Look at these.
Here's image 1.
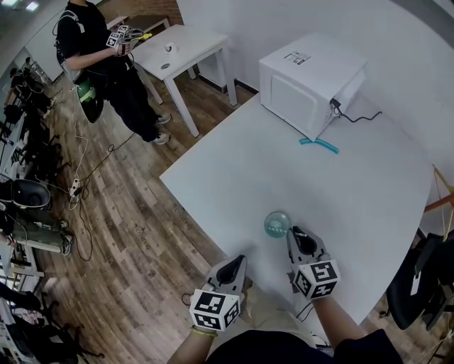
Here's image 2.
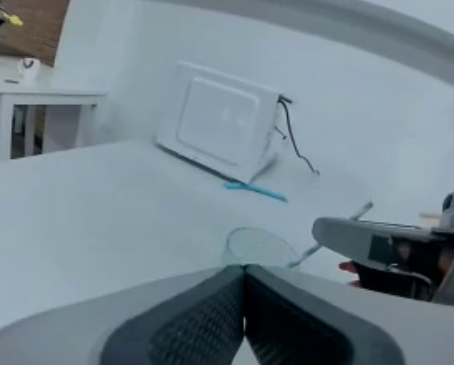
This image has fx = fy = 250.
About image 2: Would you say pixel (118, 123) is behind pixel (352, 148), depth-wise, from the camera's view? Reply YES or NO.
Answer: YES
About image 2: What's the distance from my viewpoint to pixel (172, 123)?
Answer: 656 mm
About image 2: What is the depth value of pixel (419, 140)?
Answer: 911 mm
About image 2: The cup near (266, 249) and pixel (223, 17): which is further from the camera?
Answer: pixel (223, 17)
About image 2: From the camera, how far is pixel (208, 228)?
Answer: 436 mm
